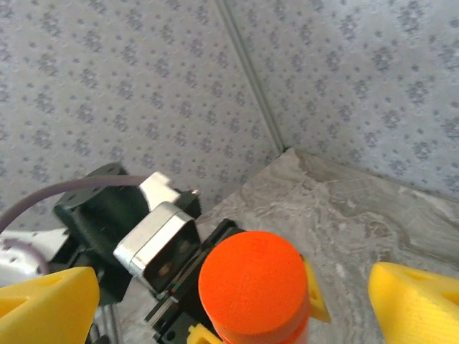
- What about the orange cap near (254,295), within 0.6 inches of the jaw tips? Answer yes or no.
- no
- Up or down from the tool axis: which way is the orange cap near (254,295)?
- down
